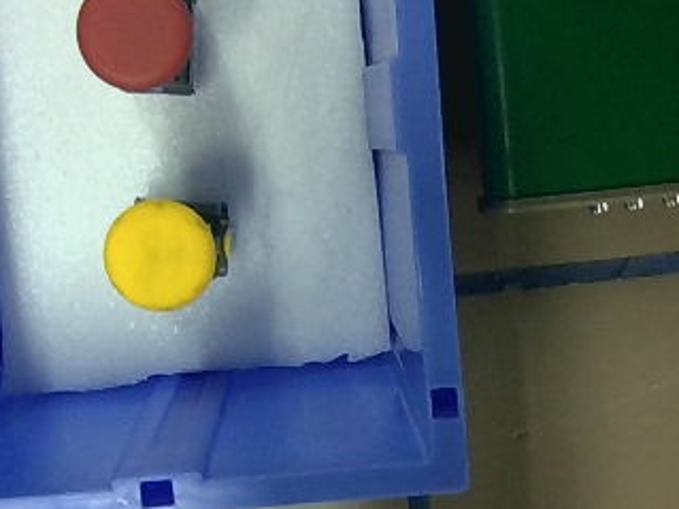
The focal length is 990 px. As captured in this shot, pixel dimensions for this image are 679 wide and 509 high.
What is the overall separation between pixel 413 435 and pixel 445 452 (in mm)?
23

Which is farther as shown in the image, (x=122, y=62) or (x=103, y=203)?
(x=103, y=203)

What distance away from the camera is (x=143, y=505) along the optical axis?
0.319m

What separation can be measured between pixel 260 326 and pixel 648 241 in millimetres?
182

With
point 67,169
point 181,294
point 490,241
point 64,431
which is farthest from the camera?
point 490,241

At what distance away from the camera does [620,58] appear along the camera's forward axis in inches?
14.59

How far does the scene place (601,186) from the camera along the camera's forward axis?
37.6 cm

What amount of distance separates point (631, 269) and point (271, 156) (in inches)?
6.90

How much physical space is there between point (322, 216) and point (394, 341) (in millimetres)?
61

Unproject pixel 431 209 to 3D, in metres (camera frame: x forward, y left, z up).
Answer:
(0.312, -0.029, 0.014)

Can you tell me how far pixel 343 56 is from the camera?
0.407 metres

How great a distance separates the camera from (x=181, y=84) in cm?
36.8

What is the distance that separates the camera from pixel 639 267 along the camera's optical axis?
17.99 inches

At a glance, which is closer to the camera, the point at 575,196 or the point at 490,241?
the point at 575,196

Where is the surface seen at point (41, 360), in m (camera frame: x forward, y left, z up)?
(0.416, 0.127, -0.045)

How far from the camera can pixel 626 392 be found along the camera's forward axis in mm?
465

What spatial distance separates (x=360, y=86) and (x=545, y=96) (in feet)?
0.257

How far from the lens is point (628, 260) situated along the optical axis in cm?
45.6

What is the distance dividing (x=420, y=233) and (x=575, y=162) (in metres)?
0.092

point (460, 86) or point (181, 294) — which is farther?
point (460, 86)

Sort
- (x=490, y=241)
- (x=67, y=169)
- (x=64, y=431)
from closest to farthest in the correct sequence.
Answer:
1. (x=64, y=431)
2. (x=67, y=169)
3. (x=490, y=241)

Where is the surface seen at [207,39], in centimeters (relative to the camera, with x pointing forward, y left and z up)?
(40.3, 5.4, 8.8)

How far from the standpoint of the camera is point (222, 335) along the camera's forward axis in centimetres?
41.8
